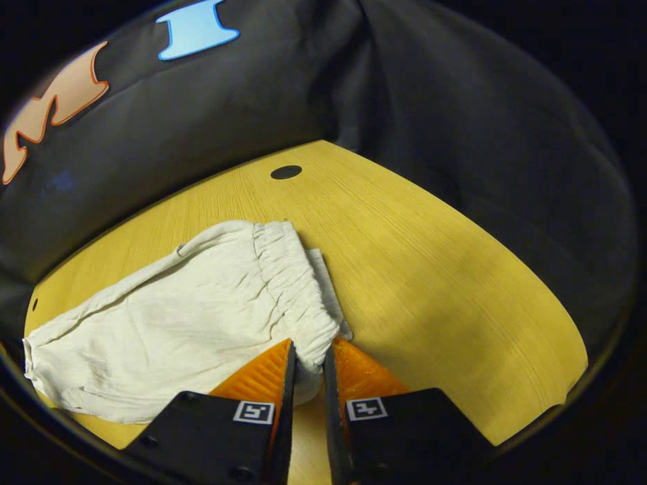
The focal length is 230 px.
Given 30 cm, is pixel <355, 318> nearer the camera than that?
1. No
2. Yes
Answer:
2.
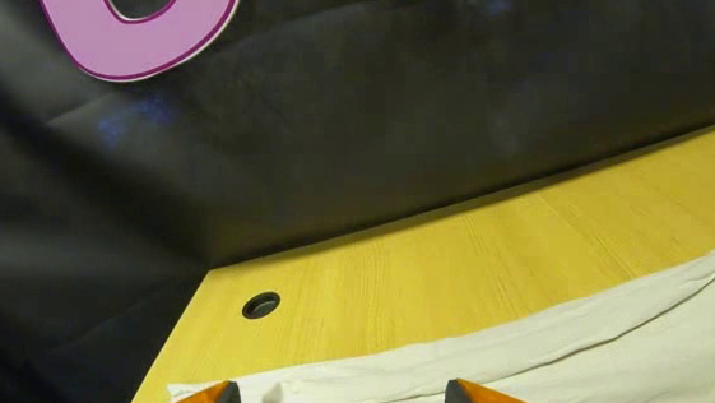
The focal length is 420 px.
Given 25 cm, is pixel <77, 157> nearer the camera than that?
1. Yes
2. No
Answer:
2.
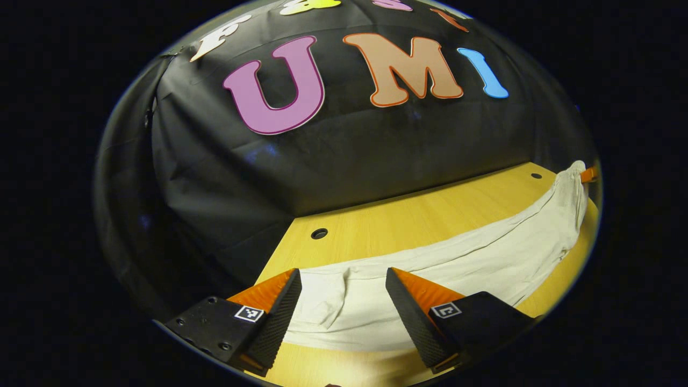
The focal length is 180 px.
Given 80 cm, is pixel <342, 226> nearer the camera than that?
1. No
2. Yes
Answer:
2.
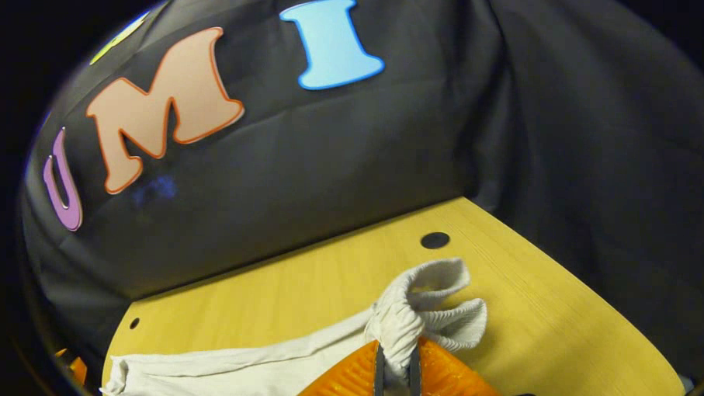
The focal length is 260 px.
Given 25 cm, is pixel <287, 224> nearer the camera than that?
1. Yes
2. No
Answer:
2.
